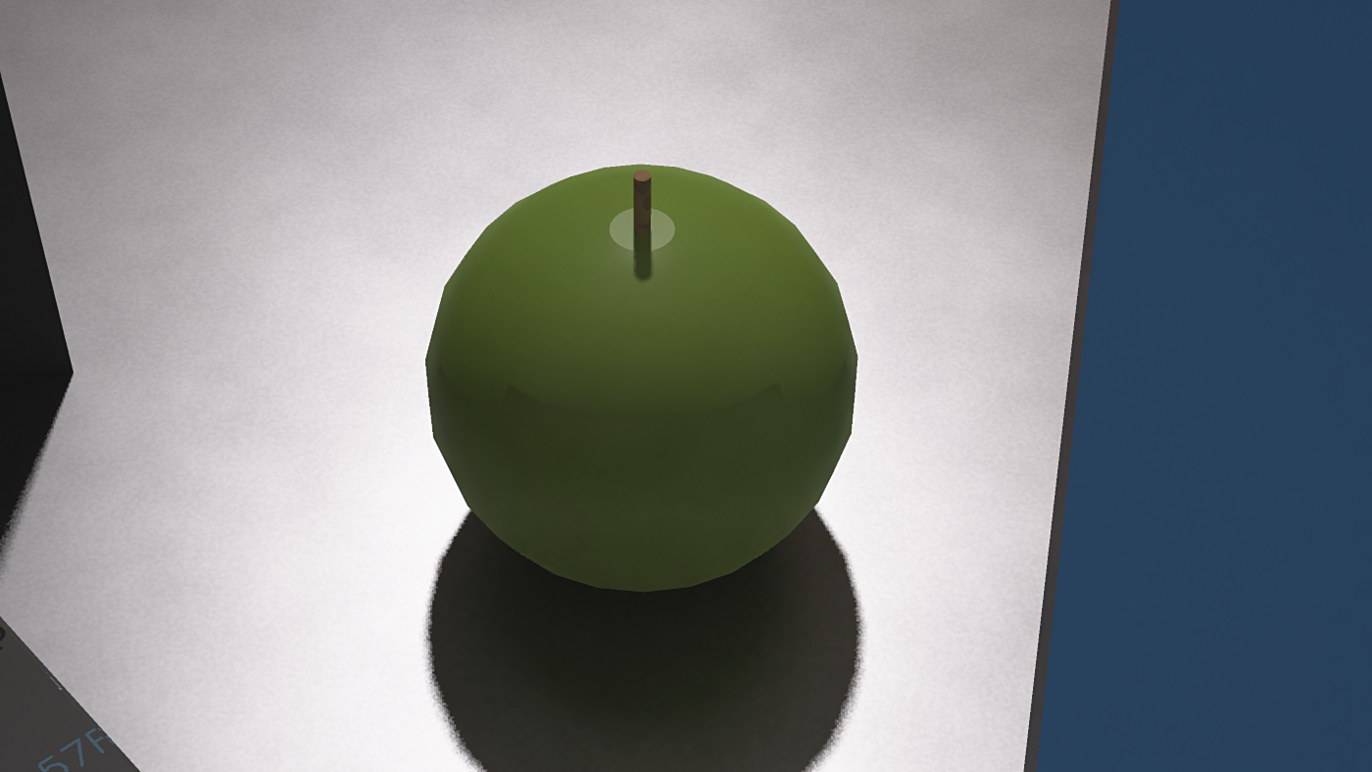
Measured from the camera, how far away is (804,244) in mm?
354

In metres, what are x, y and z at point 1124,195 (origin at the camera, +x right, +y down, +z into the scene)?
(0.311, -0.135, 1.678)

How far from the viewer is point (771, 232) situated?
34.8cm

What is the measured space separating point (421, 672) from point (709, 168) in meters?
0.127

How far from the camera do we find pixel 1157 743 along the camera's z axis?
1346mm

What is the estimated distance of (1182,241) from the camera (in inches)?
64.74

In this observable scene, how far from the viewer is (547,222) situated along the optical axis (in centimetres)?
34.5

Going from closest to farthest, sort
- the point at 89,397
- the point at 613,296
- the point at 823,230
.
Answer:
the point at 613,296, the point at 89,397, the point at 823,230

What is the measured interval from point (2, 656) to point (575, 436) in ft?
0.289

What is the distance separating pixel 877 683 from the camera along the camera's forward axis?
0.360 meters

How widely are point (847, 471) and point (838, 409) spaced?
1.71 inches

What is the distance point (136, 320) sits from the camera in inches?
16.26

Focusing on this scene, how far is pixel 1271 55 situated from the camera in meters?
1.793

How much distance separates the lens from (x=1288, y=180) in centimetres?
169.1

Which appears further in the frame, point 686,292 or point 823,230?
point 823,230

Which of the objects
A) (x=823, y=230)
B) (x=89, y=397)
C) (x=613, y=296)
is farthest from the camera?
(x=823, y=230)

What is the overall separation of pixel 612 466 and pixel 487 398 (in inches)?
0.84

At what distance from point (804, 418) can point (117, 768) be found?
0.380ft

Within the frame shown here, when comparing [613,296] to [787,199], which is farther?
[787,199]

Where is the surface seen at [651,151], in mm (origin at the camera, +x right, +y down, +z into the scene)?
(-7, -44, 447)

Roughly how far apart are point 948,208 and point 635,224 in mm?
113

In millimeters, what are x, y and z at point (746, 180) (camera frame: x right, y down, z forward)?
(11, -38, 441)
